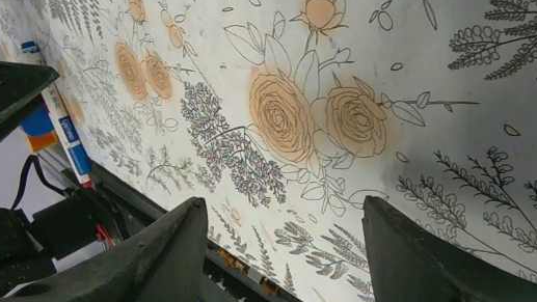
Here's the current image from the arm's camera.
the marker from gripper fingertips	39.7 cm
